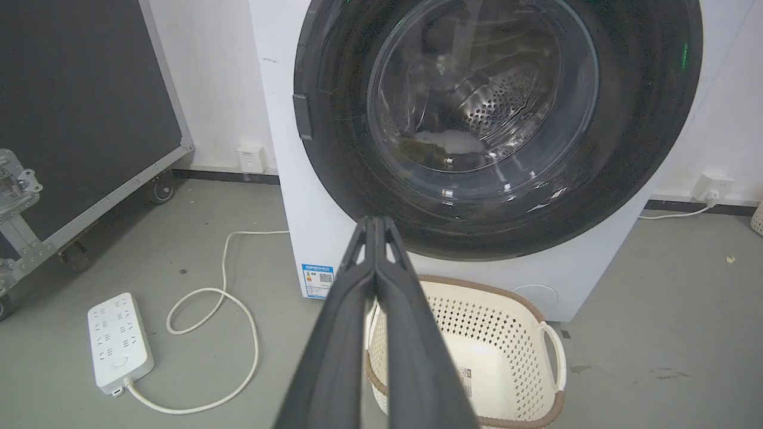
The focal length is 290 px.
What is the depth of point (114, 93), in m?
0.79
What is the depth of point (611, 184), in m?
0.39
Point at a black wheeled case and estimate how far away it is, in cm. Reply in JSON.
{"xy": [77, 107], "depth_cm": 68.9}
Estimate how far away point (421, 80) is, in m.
0.42
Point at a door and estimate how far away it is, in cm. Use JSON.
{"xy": [333, 148], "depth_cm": 43.5}
